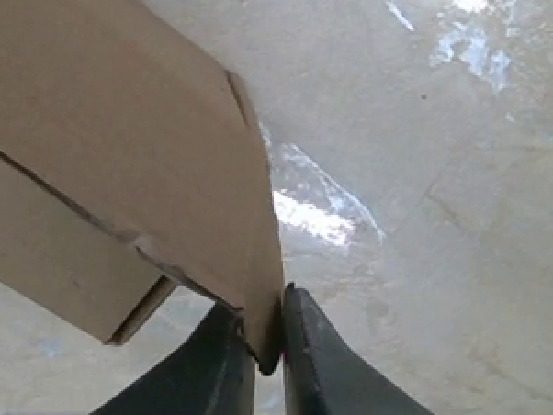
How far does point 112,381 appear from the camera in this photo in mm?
92

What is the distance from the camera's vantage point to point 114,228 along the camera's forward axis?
115 millimetres

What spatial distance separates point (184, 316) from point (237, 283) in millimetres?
11

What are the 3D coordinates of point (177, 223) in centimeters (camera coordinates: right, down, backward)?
(-1.7, 0.3, -12.3)

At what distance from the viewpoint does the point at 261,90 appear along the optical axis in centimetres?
23.4

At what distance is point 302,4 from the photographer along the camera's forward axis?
8.90 inches

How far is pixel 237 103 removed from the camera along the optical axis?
0.21 m

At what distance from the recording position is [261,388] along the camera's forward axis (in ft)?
0.90

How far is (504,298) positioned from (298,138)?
0.10 meters

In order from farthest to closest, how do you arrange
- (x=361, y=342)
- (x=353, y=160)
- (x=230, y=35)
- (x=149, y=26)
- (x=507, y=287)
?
(x=507, y=287)
(x=353, y=160)
(x=230, y=35)
(x=149, y=26)
(x=361, y=342)

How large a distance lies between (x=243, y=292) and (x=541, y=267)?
0.18 m

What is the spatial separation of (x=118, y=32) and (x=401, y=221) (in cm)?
12.8

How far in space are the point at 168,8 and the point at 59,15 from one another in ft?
0.23

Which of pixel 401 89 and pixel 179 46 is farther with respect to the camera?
pixel 401 89

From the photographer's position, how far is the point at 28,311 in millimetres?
249

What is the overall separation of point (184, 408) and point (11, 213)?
0.06 m

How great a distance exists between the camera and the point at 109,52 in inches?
6.15

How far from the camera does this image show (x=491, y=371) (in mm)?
288

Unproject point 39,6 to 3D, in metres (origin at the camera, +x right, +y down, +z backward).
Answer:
(-0.050, -0.042, -0.152)

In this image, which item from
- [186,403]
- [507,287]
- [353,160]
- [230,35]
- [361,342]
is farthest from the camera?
[507,287]

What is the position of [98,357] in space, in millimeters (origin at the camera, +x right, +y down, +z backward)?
(-64, 54, -260)

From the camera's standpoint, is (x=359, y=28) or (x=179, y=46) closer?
(x=179, y=46)

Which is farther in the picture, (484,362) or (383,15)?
(484,362)
